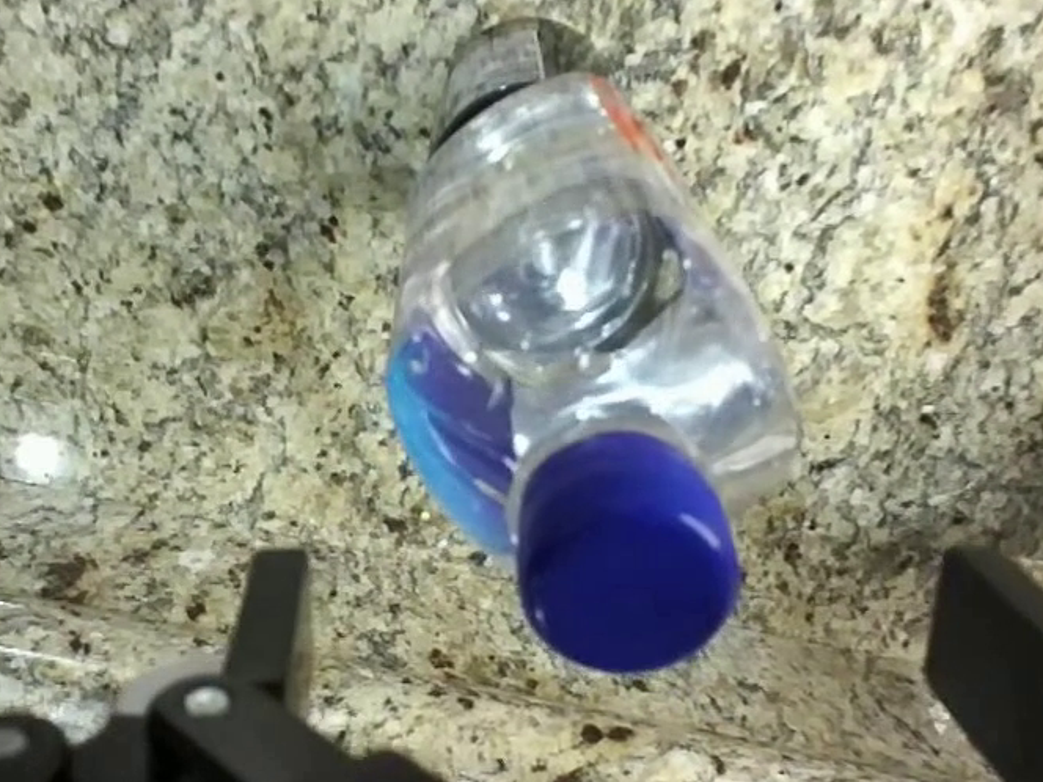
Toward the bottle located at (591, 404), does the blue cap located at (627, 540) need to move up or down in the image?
Up.

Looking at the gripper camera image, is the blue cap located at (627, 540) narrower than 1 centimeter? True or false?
False.

